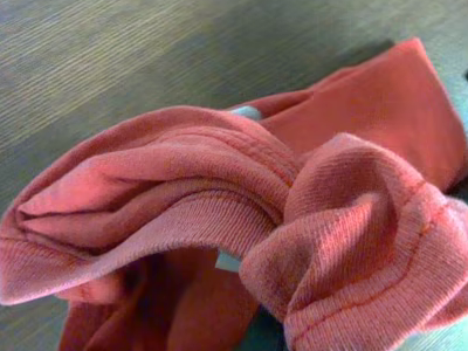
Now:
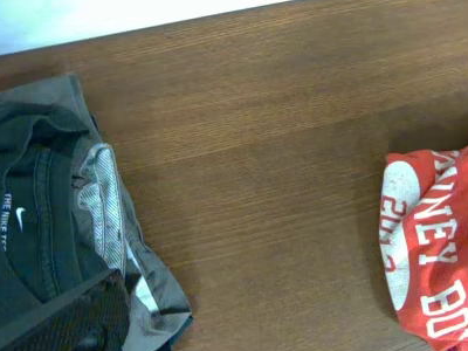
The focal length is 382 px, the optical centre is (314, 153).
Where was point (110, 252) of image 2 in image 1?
out of view
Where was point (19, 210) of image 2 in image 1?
out of view
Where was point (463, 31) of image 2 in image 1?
out of view
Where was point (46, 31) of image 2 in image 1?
out of view
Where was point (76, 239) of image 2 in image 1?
out of view
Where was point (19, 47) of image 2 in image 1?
out of view
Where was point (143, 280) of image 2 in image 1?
out of view
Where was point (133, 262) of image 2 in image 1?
out of view
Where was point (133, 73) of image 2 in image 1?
out of view
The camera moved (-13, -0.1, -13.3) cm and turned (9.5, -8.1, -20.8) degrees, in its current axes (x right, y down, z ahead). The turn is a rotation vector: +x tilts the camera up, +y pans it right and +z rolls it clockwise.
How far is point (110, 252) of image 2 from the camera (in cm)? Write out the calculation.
In image 1: out of view, so can't triangulate
Estimated depth ≈ 31.6 cm
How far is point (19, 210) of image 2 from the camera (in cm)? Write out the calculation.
In image 1: out of view, so can't triangulate
Estimated depth ≈ 29.2 cm
